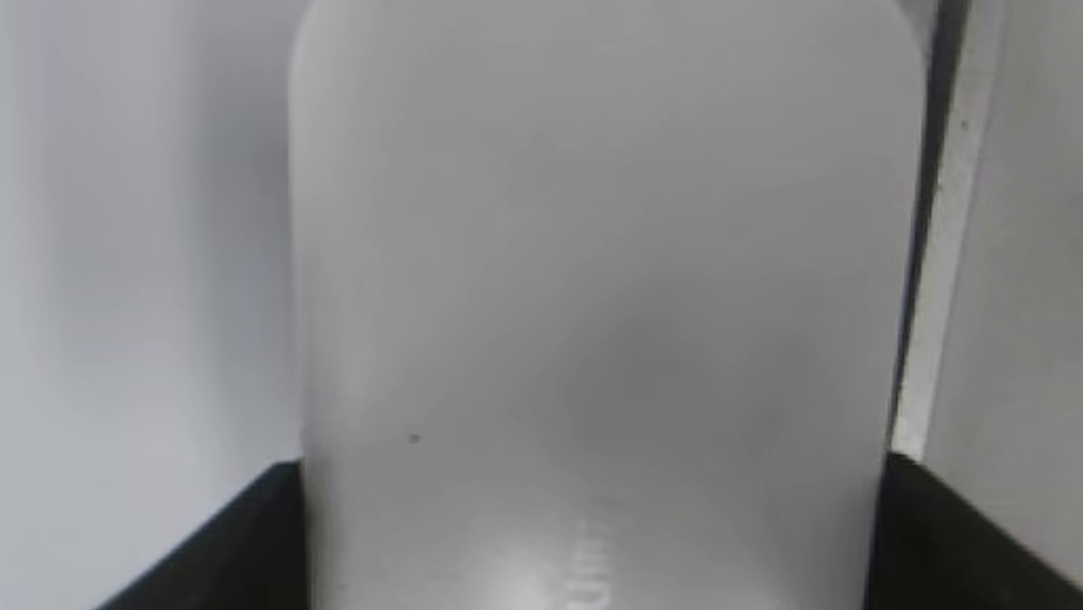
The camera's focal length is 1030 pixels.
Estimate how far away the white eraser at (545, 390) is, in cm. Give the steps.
Real span ≈ 6.0 cm
Opposite edges: (305, 390), (890, 390)
Span in the image = 890 - 305 = 585 px
Depth = focal length × real span / span in the image = 1030 × 6.0 / 585 = 10.6 cm
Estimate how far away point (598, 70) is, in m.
0.097
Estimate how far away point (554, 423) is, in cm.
10.4
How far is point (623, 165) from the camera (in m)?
0.099
